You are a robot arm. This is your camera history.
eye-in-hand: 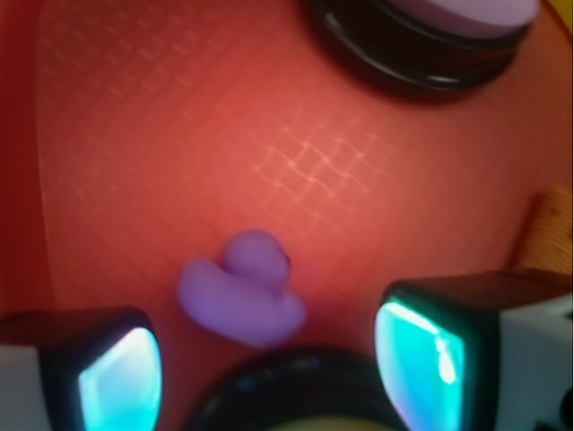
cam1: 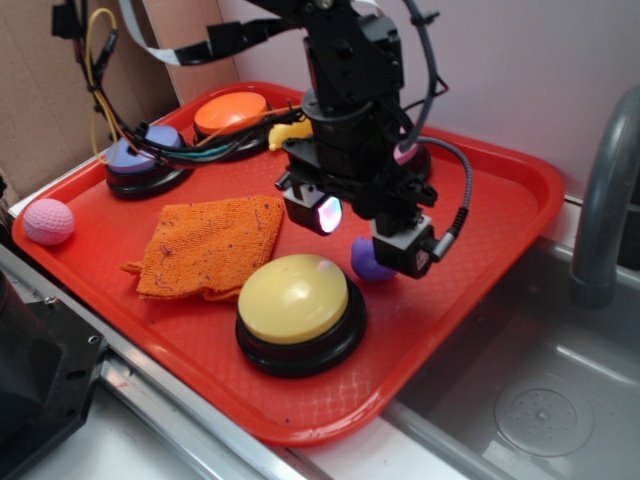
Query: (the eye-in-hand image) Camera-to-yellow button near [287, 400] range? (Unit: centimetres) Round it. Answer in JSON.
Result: {"value_cm": 8}
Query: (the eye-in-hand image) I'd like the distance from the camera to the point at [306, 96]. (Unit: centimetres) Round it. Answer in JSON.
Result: {"value_cm": 11}
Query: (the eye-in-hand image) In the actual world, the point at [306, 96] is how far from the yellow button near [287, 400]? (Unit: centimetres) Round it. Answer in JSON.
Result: {"value_cm": 10}
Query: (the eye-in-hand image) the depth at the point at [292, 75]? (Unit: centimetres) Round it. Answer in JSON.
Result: {"value_cm": 11}
